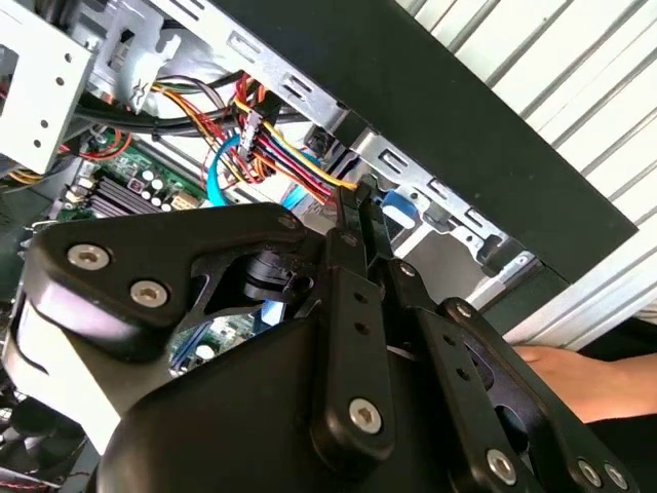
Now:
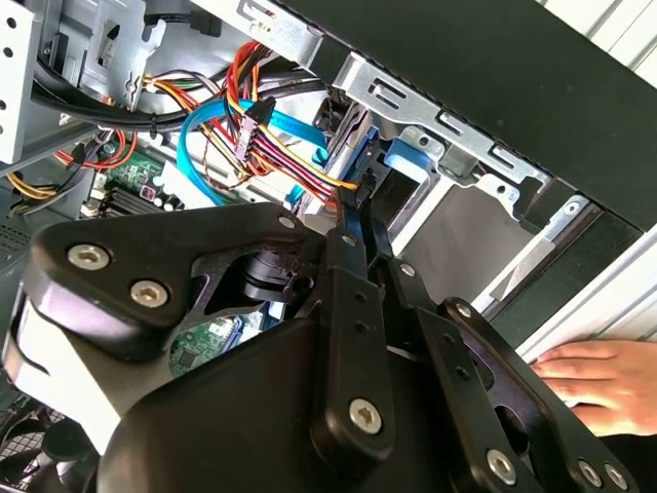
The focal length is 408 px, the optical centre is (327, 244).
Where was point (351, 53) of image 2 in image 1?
[368, 127]
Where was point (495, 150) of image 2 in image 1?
[470, 212]
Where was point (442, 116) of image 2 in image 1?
[433, 183]
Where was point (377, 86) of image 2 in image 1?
[385, 155]
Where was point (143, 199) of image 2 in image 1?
[130, 191]
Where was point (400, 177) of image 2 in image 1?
[391, 220]
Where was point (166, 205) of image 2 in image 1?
[154, 199]
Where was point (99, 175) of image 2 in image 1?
[86, 162]
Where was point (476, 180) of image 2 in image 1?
[451, 228]
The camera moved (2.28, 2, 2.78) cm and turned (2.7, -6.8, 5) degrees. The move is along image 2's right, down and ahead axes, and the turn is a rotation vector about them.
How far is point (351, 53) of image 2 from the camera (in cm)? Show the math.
Same point in image 1: (368, 127)
Lens distortion: small
Without the rotation = (368, 127) rotated by (-2.7, 6.8, -5) degrees = (407, 140)
Shift in y = 140 - 53 = 87 px
Pixels from centre = 140 - 244 = -104 px
Depth = (focal length * move down - pixels from centre * move ahead) / shift = (408 * 2 - (-104) * 2.78) / 87 = (816 - (-289.12)) / 87 = 1105.12 / 87 = 12.7 cm
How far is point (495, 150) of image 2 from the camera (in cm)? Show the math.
Same point in image 1: (470, 212)
Lens distortion: small
Without the rotation = (470, 212) rotated by (-2.7, 6.8, -5) degrees = (524, 215)
Shift in y = 215 - 150 = 65 px
Pixels from centre = 215 - 244 = -29 px
Depth = (focal length * move down - pixels from centre * move ahead) / shift = (408 * 2 - (-29) * 2.78) / 65 = (816 - (-80.62)) / 65 = 896.62 / 65 = 13.8 cm
